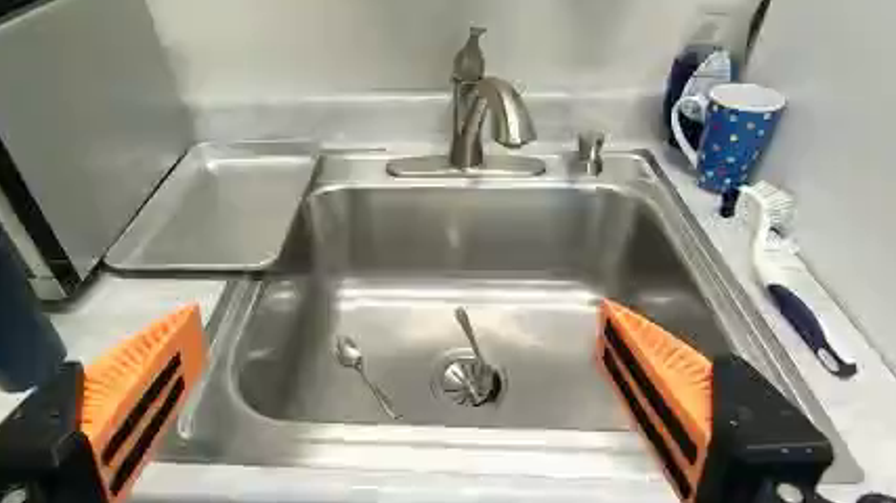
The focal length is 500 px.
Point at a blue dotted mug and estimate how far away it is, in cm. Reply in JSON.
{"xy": [739, 112], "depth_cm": 65.1}
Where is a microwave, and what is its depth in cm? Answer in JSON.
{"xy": [38, 122], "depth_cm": 53.0}
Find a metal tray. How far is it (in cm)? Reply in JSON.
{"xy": [221, 216], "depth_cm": 74.1}
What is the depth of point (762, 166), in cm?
69.9
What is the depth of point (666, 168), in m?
0.793
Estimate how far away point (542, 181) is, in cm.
78.9
